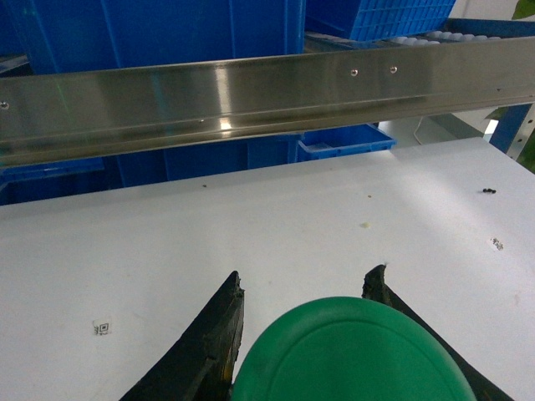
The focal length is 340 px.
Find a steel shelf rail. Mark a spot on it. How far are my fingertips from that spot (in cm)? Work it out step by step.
Where the fingertips would meet: pixel (301, 282), depth ≈ 10.1 cm
Steel shelf rail: pixel (285, 102), depth ≈ 42.2 cm
Forward = object depth − fingertip depth = 42.2 − 10.1 = 32.1 cm
Right of the fingertips ≈ 0.8 cm
Down from the fingertips ≈ -15.5 cm
Total distance = √(forward² + right² + down²) = √(32.1² + 0.8² + (-15.5)²) = 35.7 cm
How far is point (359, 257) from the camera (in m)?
0.40
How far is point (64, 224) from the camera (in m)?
0.44
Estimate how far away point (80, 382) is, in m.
0.29
